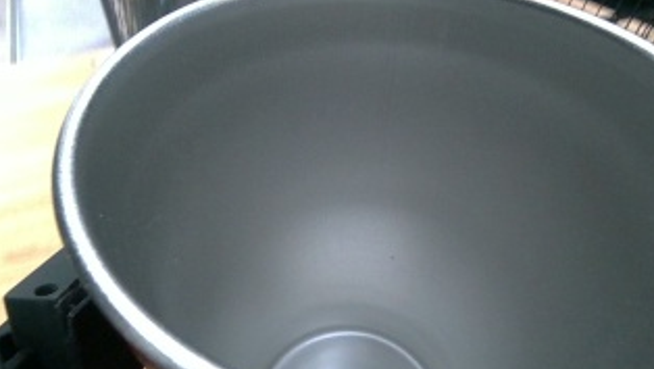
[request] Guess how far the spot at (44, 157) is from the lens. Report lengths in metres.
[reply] 0.310
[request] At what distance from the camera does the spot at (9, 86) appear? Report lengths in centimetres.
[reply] 38.1
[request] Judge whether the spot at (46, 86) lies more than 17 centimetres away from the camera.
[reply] Yes
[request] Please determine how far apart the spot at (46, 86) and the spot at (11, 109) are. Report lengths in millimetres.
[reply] 39
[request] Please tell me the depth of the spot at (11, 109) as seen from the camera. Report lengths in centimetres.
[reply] 35.4
